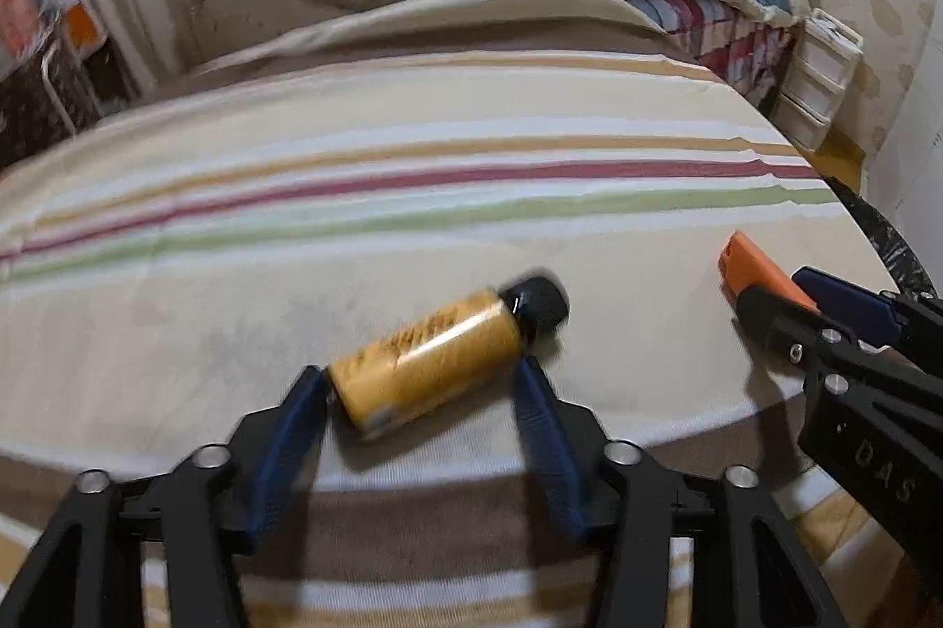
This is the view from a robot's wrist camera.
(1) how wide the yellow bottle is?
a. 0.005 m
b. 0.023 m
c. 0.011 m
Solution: b
